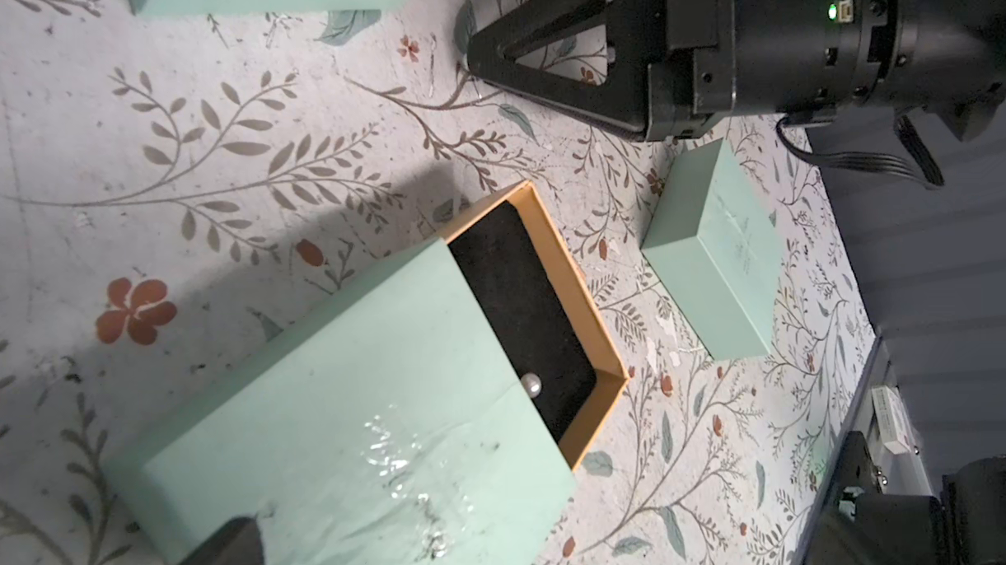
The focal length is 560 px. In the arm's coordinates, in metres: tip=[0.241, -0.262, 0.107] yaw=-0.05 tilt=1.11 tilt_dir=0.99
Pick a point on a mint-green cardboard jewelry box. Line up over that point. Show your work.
Mint-green cardboard jewelry box: pixel (340, 445)
Going straight down, the gripper lands at: (366, 529)
Error right in the image: about -0.009 m
Error up in the image: about 0.018 m
Image right, in the arm's axes = (cos(yaw), sin(yaw)) = (cos(-0.05), sin(-0.05)) = (0.999, -0.050)
Image up, in the arm's axes = (-sin(yaw), cos(yaw)) = (0.050, 0.999)
Move = error right * image right + error up * image up = -0.009 * (0.999, -0.050) + 0.018 * (0.050, 0.999) = (-0.008, 0.018) m
Goal = tip + move = (0.241, -0.262) + (-0.008, 0.018) = (0.233, -0.244) m
Length of the move = sqrt((-0.008)^2 + 0.018^2) = 0.01970 m
Already lined up (within 0.02 m)? 0.01970 < 0.02, so yes
